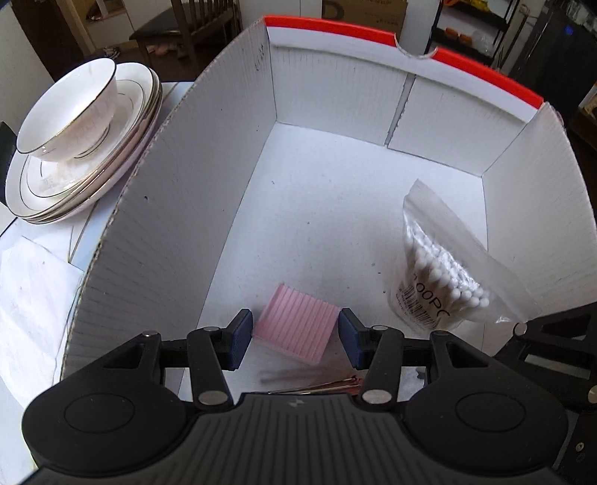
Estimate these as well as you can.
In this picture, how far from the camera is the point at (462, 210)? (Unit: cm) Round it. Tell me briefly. It's roughly 20 cm from the lens.
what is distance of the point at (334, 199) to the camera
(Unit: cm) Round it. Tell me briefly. 21 cm, roughly.
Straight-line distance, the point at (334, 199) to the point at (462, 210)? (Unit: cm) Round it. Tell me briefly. It's about 11 cm.
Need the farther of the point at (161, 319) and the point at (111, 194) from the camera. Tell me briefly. It would be the point at (111, 194).
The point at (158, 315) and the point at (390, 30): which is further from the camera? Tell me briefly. The more distant is the point at (390, 30).
